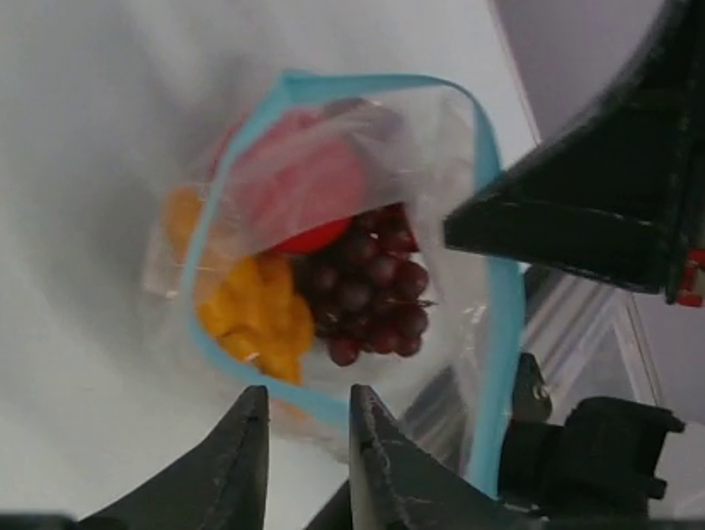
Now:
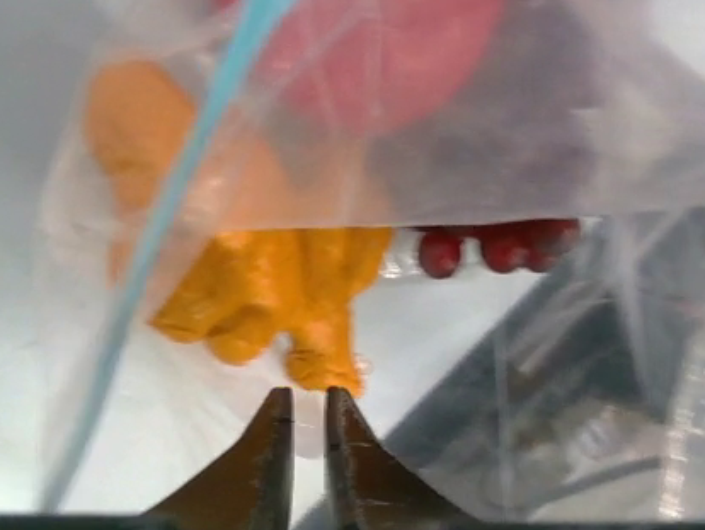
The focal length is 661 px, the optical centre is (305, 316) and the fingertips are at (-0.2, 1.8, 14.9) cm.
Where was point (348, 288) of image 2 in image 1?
[295, 345]
